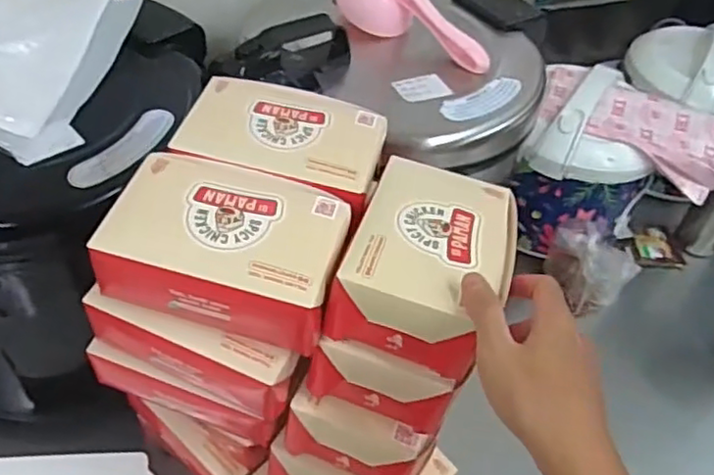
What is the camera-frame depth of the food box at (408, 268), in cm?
52.7
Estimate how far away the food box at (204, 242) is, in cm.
51.4
